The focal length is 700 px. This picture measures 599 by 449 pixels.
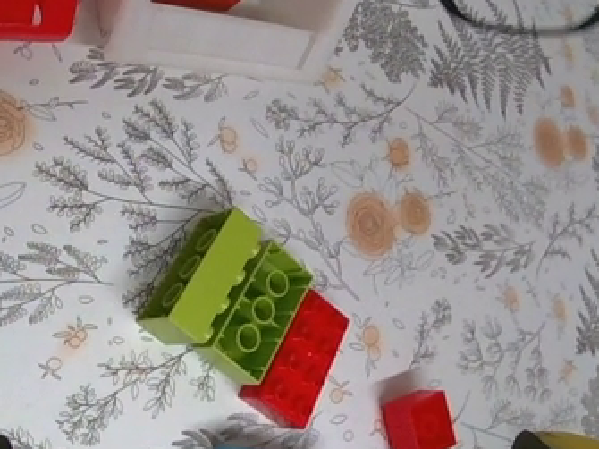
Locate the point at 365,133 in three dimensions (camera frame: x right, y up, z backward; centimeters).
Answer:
(4.0, 5.6, -43.1)

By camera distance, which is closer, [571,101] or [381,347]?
[381,347]

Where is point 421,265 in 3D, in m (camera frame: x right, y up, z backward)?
(0.075, -0.025, -0.443)

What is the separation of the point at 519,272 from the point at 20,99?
358mm

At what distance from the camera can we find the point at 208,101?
1.187ft

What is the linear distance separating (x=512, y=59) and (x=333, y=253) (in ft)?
0.83

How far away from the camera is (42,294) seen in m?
0.29

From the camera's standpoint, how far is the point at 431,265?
1.474 feet

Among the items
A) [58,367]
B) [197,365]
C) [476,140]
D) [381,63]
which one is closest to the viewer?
[58,367]

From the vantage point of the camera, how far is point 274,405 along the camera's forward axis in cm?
33.4

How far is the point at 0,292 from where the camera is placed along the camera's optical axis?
280 mm

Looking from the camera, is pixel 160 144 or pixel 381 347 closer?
pixel 160 144

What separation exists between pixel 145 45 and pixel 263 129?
0.315 ft

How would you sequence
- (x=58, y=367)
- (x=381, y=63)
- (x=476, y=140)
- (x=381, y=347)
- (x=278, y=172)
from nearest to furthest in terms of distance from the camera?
1. (x=58, y=367)
2. (x=278, y=172)
3. (x=381, y=347)
4. (x=381, y=63)
5. (x=476, y=140)

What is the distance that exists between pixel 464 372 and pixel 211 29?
0.883 ft

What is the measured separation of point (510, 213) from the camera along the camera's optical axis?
1.679ft

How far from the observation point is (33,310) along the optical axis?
287 mm

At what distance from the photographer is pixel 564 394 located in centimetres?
51.5

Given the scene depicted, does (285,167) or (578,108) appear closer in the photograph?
(285,167)

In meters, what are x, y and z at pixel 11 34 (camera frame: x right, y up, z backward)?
(-0.116, 0.076, -0.270)

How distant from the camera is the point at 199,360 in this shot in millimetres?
334

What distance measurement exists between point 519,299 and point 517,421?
0.271 feet

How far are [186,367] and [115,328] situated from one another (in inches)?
1.62
